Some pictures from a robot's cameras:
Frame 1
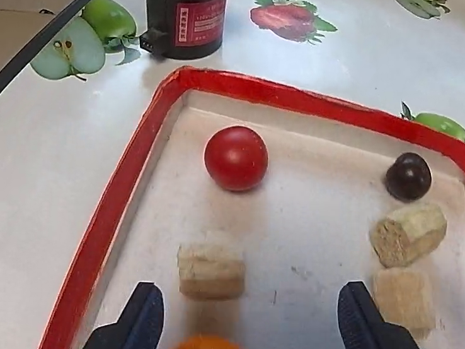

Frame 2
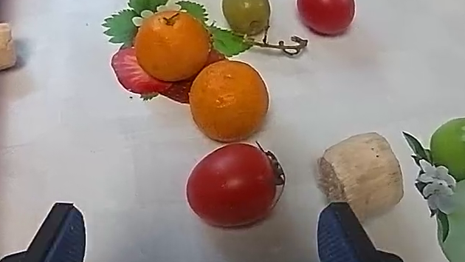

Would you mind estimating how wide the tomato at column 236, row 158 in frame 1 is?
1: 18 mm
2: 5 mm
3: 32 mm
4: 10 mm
3
